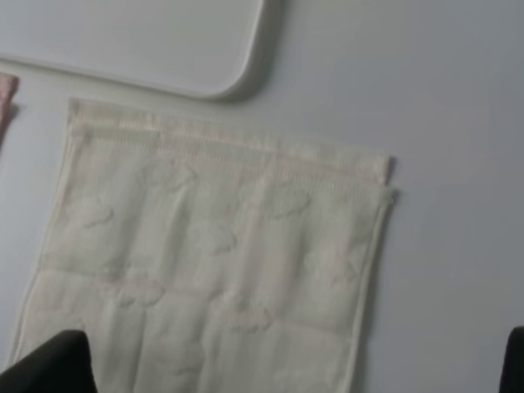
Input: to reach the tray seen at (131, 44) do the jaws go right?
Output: Nope
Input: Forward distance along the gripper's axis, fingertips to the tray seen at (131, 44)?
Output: Roughly 351 millimetres ahead of the tips.
